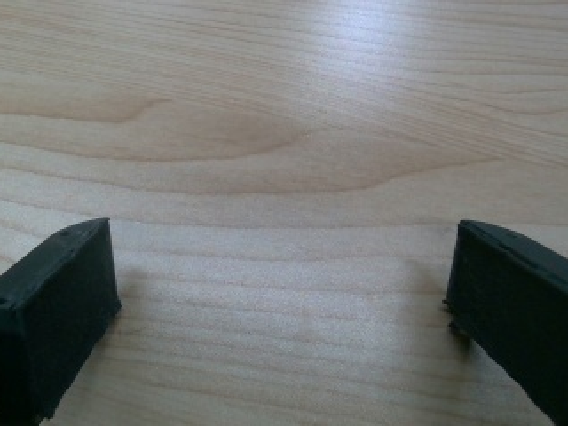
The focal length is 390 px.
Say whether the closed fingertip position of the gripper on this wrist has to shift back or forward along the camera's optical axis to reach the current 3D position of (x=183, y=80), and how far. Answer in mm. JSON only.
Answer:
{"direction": "forward", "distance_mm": 25}

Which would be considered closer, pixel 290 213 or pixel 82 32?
pixel 290 213

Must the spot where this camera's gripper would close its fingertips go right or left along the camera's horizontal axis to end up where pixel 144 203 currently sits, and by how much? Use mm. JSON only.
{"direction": "left", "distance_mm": 41}

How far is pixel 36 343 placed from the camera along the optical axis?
0.058m

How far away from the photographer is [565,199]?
12.6 centimetres

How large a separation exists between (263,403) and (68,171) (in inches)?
3.54

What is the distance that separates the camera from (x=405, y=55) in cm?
15.1

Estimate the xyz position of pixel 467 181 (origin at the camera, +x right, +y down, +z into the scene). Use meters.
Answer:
(0.057, -0.010, 0.126)

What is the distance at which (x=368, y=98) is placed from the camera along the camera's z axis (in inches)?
5.49

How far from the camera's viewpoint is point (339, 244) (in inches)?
4.41

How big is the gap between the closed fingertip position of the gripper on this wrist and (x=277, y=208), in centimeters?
1.0

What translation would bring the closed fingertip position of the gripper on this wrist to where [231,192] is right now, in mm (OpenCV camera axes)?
(-15, -15, 4)

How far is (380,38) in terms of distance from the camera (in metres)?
0.155

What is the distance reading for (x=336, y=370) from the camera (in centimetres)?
9.6

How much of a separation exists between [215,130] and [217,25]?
2.11 inches

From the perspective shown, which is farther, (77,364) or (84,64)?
(84,64)

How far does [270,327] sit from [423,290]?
0.043m

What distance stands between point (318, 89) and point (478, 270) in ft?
0.277

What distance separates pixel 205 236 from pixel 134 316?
0.095ft

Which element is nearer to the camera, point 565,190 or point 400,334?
point 400,334

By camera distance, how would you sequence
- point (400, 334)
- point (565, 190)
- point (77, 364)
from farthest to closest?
point (565, 190) > point (400, 334) > point (77, 364)

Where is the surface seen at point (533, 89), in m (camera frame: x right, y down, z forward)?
(0.090, -0.045, 0.147)

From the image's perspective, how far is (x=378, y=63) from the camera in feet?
0.487

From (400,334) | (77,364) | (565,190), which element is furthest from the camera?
(565,190)

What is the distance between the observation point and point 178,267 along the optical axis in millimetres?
105

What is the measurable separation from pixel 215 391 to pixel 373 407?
38mm

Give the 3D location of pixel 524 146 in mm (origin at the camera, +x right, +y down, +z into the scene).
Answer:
(79, -22, 135)
